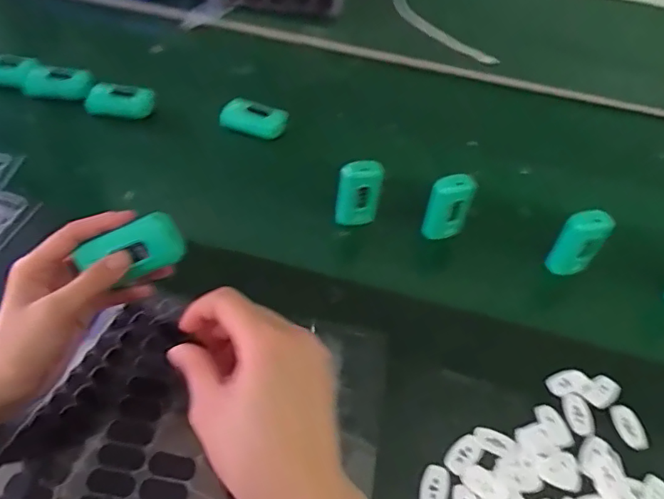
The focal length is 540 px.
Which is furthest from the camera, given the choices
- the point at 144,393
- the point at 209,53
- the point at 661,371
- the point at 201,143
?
the point at 209,53

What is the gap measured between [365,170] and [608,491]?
1.030ft

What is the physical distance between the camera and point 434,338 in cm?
44.0

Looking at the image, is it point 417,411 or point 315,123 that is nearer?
point 417,411

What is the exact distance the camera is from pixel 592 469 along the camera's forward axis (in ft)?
1.262

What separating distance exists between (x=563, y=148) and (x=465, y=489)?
44.4 centimetres

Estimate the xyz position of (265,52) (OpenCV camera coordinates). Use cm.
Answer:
(-9.1, -26.8, 73.8)

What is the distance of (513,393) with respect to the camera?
1.376 ft

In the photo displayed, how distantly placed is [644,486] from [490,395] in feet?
0.382

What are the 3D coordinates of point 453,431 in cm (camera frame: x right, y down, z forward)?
(8.9, 13.3, 39.7)

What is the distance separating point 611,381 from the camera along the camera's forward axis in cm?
43.0

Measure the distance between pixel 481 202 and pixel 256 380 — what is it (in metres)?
0.396

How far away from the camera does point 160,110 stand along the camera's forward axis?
1.983 feet

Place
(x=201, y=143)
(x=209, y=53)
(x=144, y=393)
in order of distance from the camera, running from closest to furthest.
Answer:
(x=144, y=393), (x=201, y=143), (x=209, y=53)

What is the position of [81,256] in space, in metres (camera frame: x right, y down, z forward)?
(-0.163, 0.004, 0.354)

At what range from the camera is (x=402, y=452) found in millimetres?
385

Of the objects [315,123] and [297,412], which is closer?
[297,412]

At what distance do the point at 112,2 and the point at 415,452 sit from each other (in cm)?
74.1

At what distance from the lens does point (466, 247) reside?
55.0 centimetres

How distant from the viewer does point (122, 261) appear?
13.81 inches

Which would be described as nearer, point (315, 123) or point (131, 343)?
point (131, 343)

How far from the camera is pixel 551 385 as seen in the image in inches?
16.75

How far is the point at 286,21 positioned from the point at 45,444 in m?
0.643
